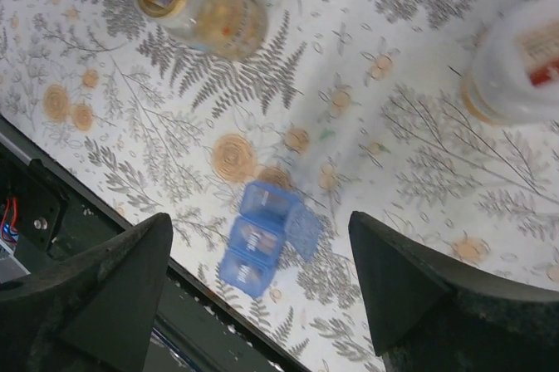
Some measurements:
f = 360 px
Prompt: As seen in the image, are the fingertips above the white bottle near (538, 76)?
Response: no

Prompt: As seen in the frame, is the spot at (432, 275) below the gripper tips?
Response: yes

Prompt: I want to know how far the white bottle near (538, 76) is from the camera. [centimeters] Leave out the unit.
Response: 12.3

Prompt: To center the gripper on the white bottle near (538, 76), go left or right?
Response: right

